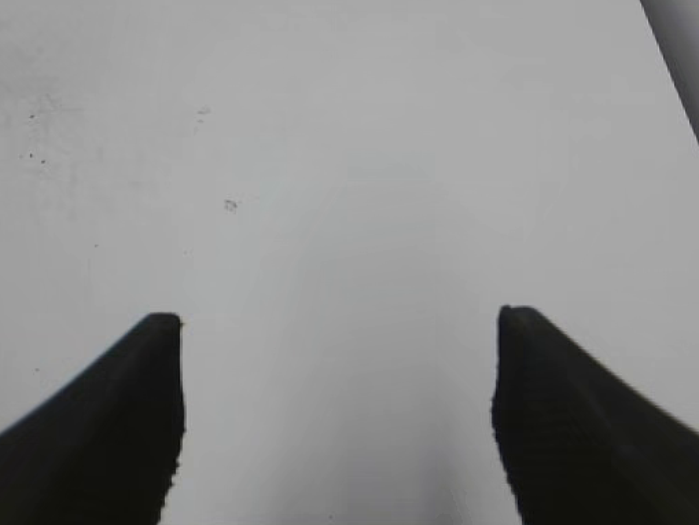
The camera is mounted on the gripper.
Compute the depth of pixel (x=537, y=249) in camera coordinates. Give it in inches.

~16.0 inches

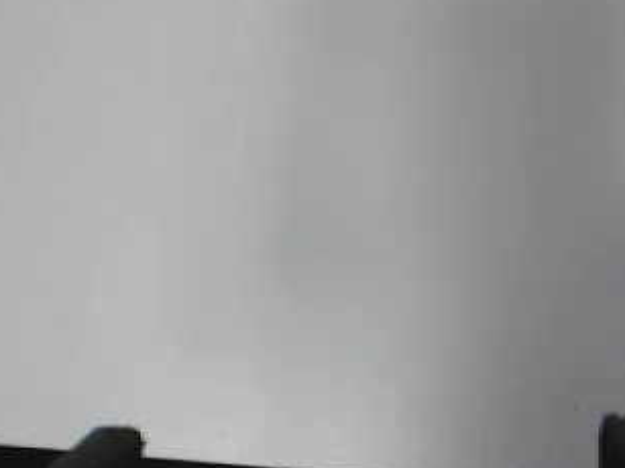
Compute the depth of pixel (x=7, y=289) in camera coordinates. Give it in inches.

~10.2 inches

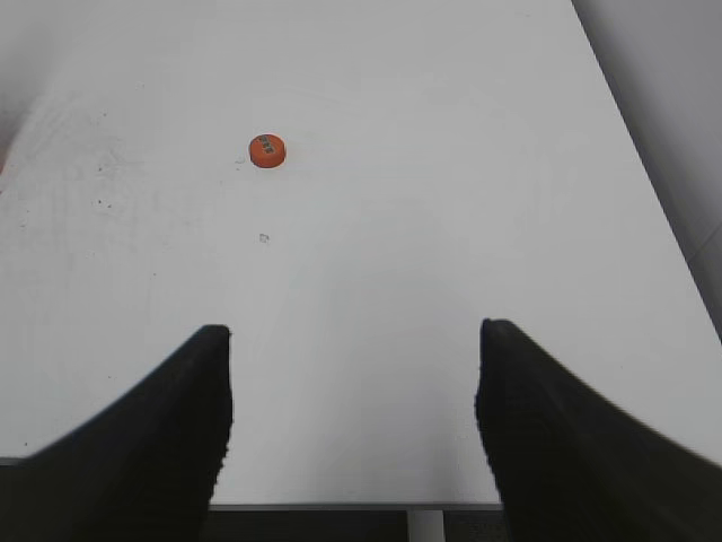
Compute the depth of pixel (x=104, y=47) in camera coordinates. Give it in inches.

~21.2 inches

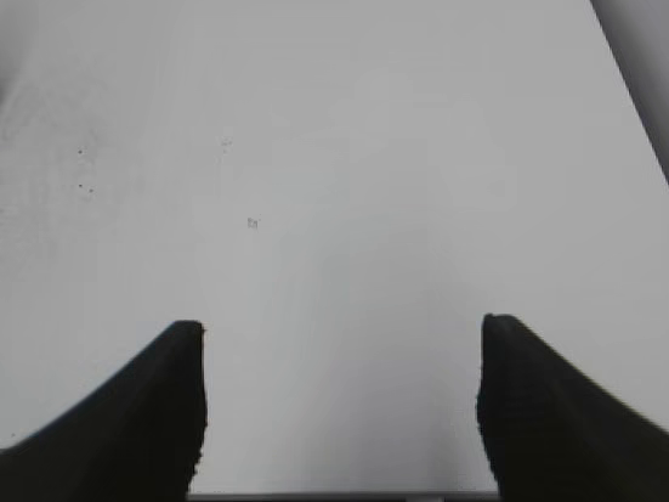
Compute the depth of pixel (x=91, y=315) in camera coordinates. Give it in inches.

~15.0 inches

